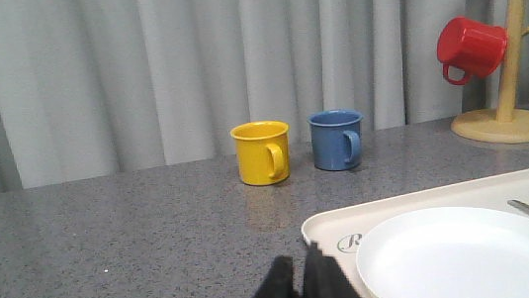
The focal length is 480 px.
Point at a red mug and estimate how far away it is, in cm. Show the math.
Pixel: (472, 46)
Opposite edges: (437, 44), (501, 62)
Size in the image = sqrt((501 - 437)**2 + (62 - 44)**2) = 66 px
Real size ~ 9.6 cm
Distance = focal length * real size / size in the image = 480 * 9.6 / 66 = 69.8 cm
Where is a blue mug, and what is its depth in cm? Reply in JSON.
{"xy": [336, 135], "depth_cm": 63.9}
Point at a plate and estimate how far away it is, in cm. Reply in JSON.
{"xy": [470, 276], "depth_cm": 40.3}
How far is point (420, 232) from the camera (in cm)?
46.9
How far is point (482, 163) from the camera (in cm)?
64.3
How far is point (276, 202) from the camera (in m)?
0.58
